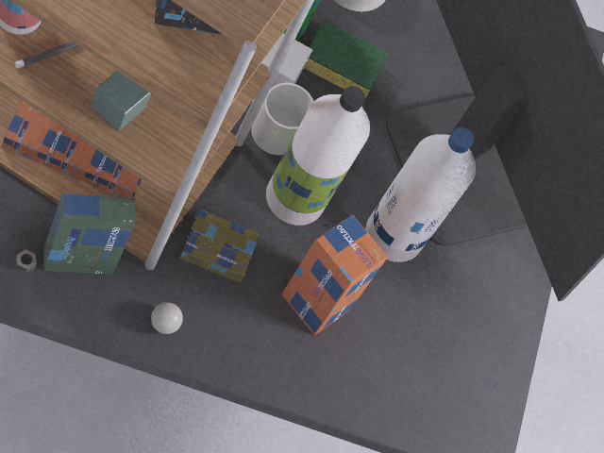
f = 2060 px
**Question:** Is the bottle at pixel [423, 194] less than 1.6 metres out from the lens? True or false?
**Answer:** False.

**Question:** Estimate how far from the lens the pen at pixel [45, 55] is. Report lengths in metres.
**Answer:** 2.68 metres.

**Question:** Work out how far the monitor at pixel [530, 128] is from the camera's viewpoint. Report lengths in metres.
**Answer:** 2.77 metres.

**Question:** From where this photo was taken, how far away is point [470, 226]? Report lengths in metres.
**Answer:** 2.98 metres.

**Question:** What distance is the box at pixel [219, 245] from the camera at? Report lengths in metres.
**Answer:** 2.85 metres.

